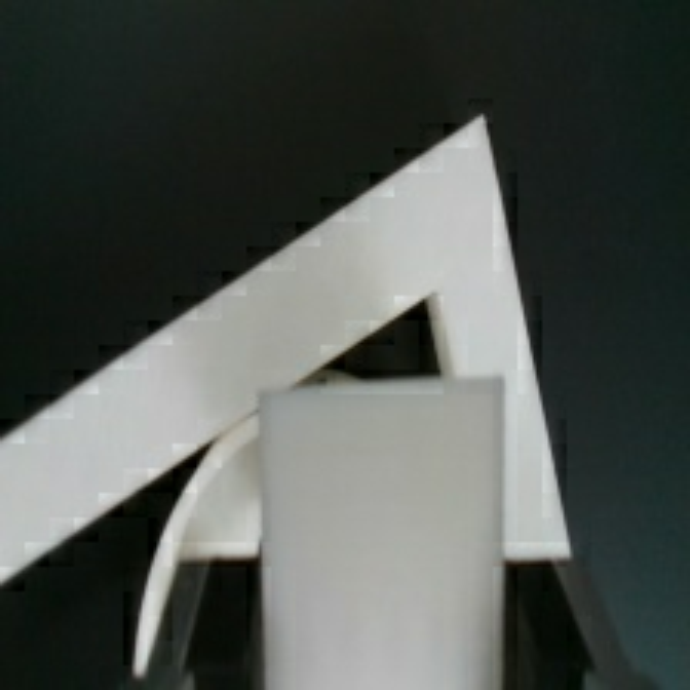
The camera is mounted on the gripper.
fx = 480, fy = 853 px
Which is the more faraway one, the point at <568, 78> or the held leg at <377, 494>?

Farther: the point at <568, 78>

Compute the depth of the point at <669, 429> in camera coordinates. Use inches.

Depth: 6.4 inches.

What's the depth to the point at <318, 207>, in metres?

Looks like 0.158 metres.

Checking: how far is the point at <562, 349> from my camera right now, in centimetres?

16.1 centimetres.

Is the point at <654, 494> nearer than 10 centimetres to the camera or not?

no

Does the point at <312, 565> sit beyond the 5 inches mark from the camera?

no

